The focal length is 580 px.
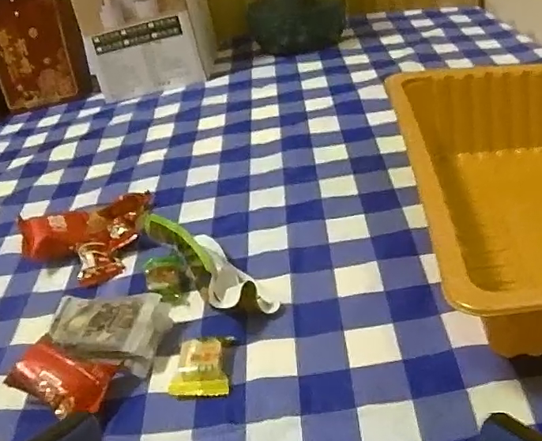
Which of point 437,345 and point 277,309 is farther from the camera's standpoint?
point 277,309

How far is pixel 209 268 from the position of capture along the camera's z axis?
34.2 centimetres

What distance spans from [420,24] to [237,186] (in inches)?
16.94

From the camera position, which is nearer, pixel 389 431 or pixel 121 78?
pixel 389 431

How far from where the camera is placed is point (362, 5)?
0.79 meters

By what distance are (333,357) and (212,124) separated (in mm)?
340

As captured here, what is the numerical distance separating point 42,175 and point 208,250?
292 mm

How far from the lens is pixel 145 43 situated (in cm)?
65.7

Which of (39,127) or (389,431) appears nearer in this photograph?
(389,431)

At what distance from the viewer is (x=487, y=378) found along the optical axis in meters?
0.27

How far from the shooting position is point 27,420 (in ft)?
0.99

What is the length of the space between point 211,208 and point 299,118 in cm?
15.6

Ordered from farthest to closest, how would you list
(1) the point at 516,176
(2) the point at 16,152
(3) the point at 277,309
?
1. (2) the point at 16,152
2. (1) the point at 516,176
3. (3) the point at 277,309

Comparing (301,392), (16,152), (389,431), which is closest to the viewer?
(389,431)

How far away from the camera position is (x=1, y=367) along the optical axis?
1.120ft

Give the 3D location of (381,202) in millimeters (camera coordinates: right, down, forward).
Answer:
(78, -13, 415)

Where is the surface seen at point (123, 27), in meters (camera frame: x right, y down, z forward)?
(-0.170, -0.226, 0.647)

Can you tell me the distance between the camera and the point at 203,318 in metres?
0.35

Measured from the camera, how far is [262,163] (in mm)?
496

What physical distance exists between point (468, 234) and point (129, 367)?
0.733ft

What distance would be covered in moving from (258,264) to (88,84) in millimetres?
487

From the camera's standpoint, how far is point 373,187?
0.43 m

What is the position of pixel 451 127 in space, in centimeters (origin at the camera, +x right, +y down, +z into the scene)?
(13.9, -7.4, 44.2)
